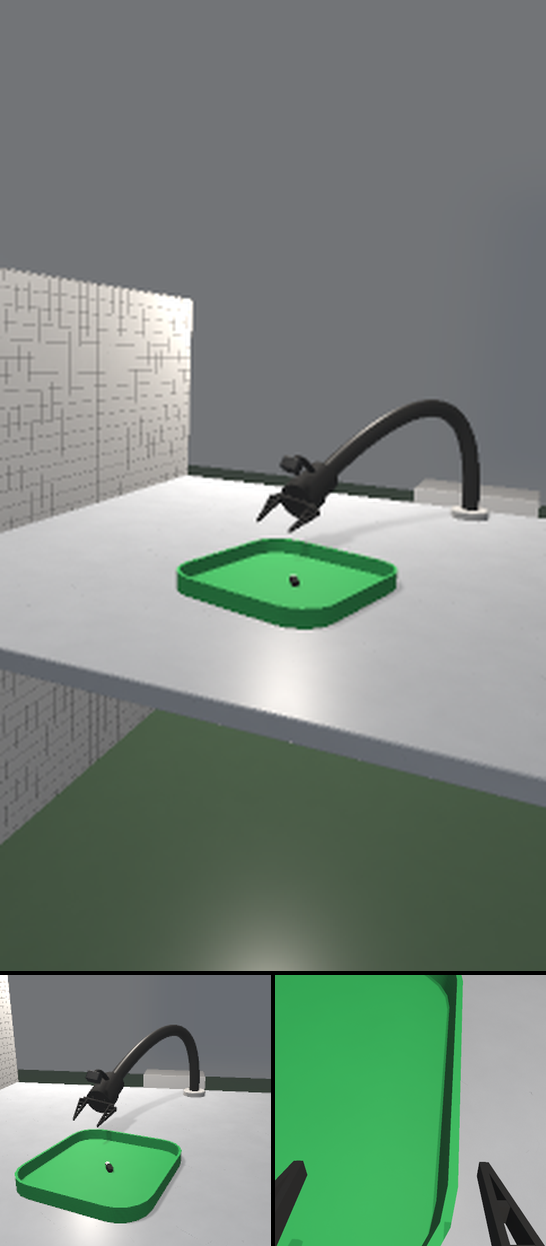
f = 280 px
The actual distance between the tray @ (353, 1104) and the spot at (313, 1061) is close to 4.7 cm.
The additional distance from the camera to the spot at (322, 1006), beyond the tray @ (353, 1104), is 4.9 cm.
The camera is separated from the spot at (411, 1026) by 23.7 cm.
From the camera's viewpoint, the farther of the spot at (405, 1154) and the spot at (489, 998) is the spot at (489, 998).
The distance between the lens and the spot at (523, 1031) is 26.0 cm.
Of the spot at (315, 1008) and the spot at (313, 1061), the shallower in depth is the spot at (313, 1061).
